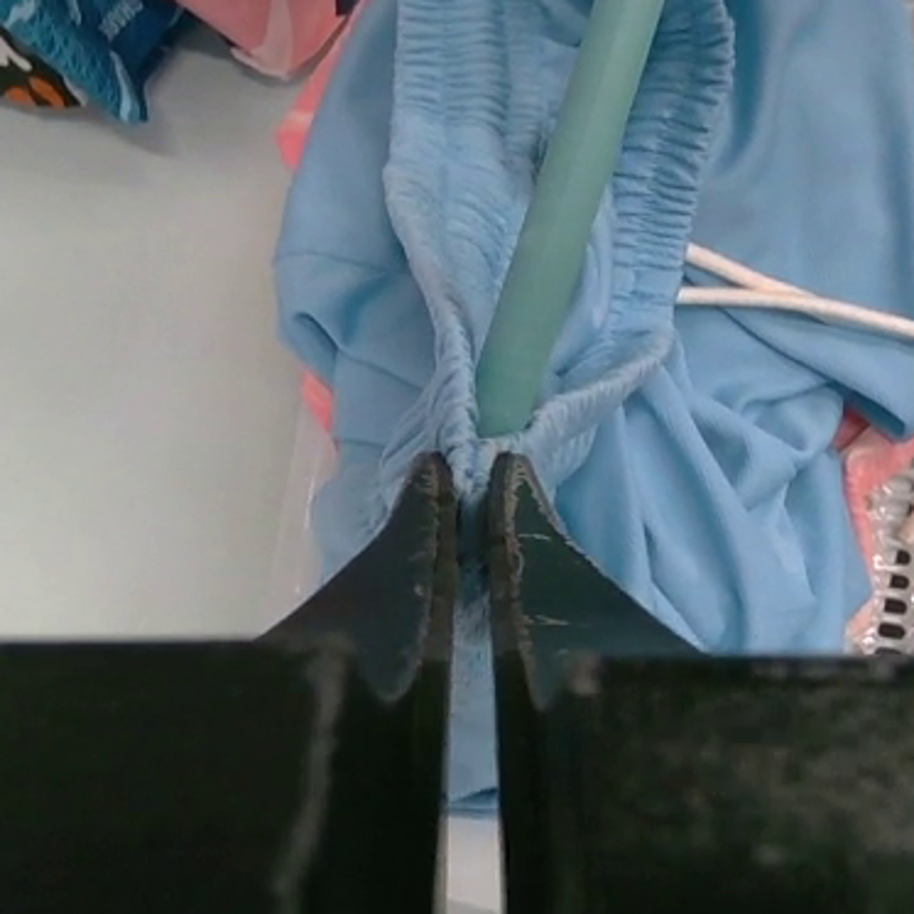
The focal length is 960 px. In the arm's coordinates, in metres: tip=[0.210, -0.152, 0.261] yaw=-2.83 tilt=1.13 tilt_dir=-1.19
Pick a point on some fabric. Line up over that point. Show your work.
Fabric: pixel (782, 128)
Spot straight below the gripper: (585, 556)
Gap right in the picture ≈ 0.079 m
Gap up in the picture ≈ 0.141 m
Picture right, in the arm's axes = (cos(yaw), sin(yaw)) = (cos(-2.83), sin(-2.83)) = (-0.952, -0.307)
Picture up, in the arm's axes = (-sin(yaw), cos(yaw)) = (0.307, -0.952)
Move = gap right × picture right + gap up × picture up = 0.079 × (-0.952, -0.307) + 0.141 × (0.307, -0.952) = (-0.032, -0.158) m
Target = tip + move = (0.210, -0.152) + (-0.032, -0.158) = (0.178, -0.310) m
Length of the move = √((-0.032)² + (-0.158)²) = 0.161 m
Lined up already (within 0.02 m)? 0.161 ≥ 0.02, so no
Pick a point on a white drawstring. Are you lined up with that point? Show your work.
White drawstring: pixel (751, 287)
Spot straight below the gripper: (585, 556)
Gap right in the picture ≈ 0.065 m
Gap up in the picture ≈ 0.087 m
Picture right, in the arm's axes = (cos(yaw), sin(yaw)) = (cos(-2.83), sin(-2.83)) = (-0.952, -0.307)
Picture up, in the arm's axes = (-sin(yaw), cos(yaw)) = (0.307, -0.952)
Move = gap right × picture right + gap up × picture up = 0.065 × (-0.952, -0.307) + 0.087 × (0.307, -0.952) = (-0.035, -0.103) m
Target = tip + move = (0.210, -0.152) + (-0.035, -0.103) = (0.175, -0.255) m
Length of the move = √((-0.035)² + (-0.103)²) = 0.109 m
Lined up (within 0.02 m)? 0.109 ≥ 0.02, so no
